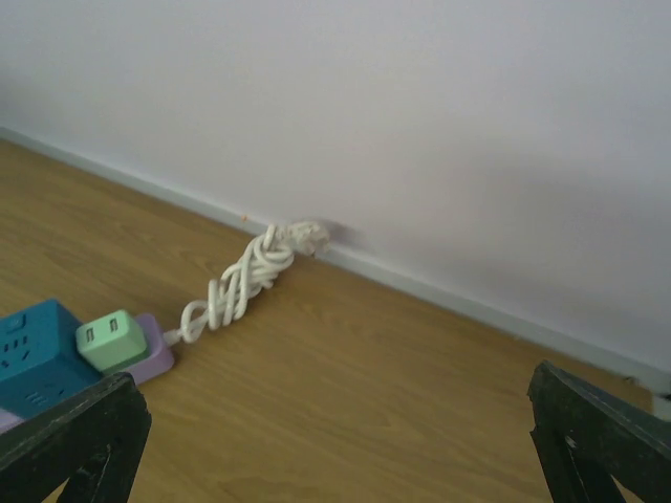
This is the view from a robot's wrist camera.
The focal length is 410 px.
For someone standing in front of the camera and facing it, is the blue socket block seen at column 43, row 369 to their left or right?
right
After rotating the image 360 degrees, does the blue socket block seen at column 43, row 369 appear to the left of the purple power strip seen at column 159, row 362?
yes
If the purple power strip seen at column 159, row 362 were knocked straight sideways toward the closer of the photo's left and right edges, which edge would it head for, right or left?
left
